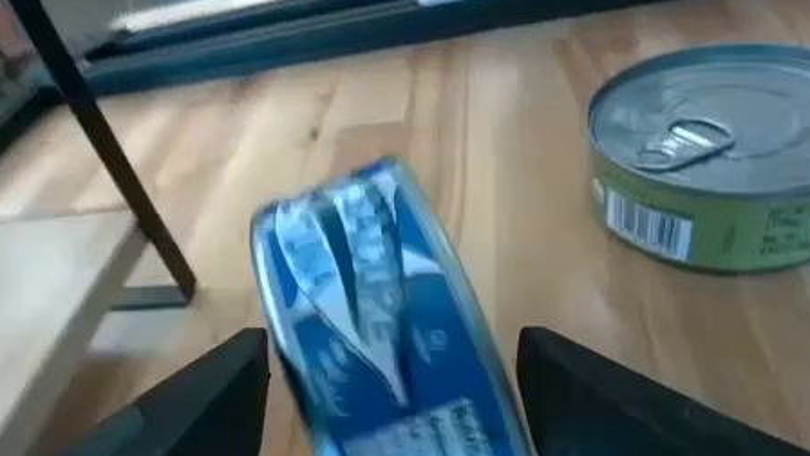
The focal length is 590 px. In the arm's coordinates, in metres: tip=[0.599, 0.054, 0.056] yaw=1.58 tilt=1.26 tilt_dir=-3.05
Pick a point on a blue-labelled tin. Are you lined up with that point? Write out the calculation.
Blue-labelled tin: at (389, 384)
Going straight down, the gripper lands at: (401, 357)
Gap right in the picture ≈ -0.001 m
Gap up in the picture ≈ -0.013 m
Picture right, in the arm's axes = (cos(yaw), sin(yaw)) = (cos(1.58), sin(1.58)) = (-0.009, 1.000)
Picture up, in the arm's axes = (-sin(yaw), cos(yaw)) = (-1.000, -0.009)
Move = gap right · picture right + gap up · picture up = -0.001 · (-0.009, 1.000) + (-0.013) · (-1.000, -0.009) = (0.013, -0.001) m
Target = tip + move = (0.599, 0.054) + (0.013, -0.001) = (0.612, 0.053) m
Length of the move = √(0.013² + (-0.001)²) = 0.013 m
Lined up (within 0.02 m)? 0.013 < 0.02, so yes
